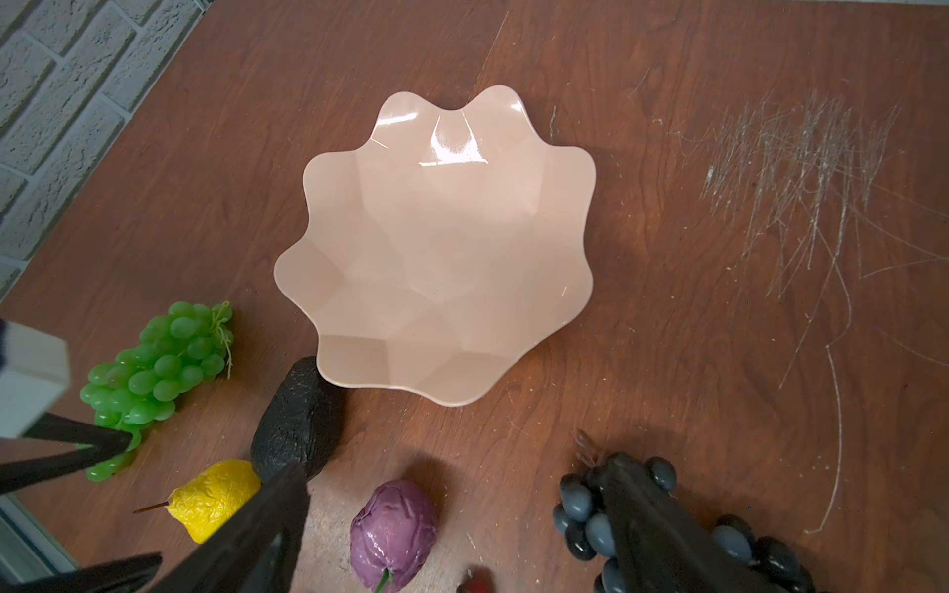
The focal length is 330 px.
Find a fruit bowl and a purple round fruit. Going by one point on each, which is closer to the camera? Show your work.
Fruit bowl: pixel (446, 246), depth ≈ 31.3 cm
Purple round fruit: pixel (393, 531), depth ≈ 20.9 cm
Depths: 20.9 < 31.3
Closer: purple round fruit
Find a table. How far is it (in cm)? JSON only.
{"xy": [668, 308], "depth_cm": 26.1}
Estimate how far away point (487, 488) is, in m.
0.250
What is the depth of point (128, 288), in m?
0.400
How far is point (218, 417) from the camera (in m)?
0.319
